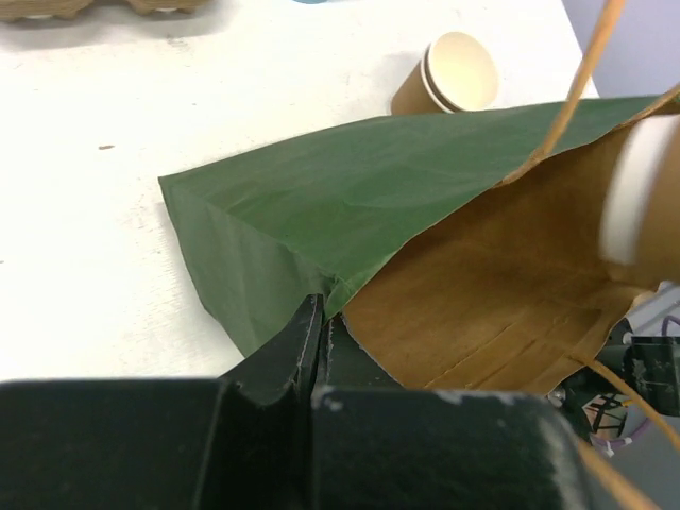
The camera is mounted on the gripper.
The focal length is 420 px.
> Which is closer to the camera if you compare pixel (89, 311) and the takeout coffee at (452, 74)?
pixel (89, 311)
